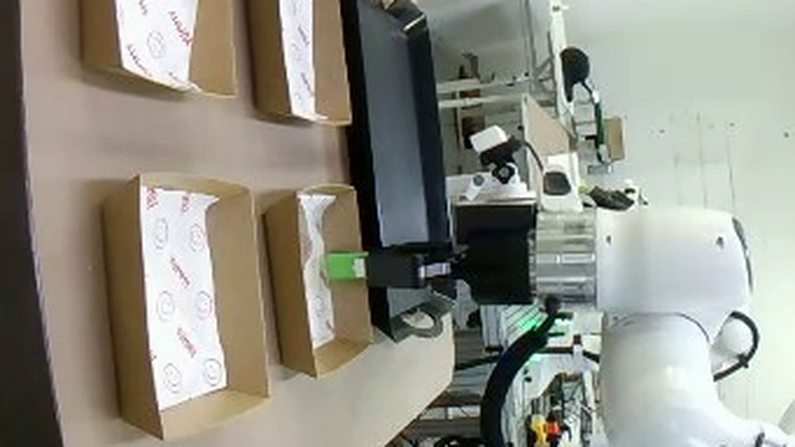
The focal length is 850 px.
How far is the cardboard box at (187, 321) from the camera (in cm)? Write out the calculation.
True size ≈ 15.7 cm
Opposite edges: (175, 174), (197, 432)
Size in the image = √((197 - 175)² + (432 - 174)²) = 259 px
Depth = focal length · true size / size in the image = 850 · 15.7 / 259 = 51.5 cm
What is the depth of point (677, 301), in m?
0.65
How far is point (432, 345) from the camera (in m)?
1.04
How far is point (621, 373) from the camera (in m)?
0.66
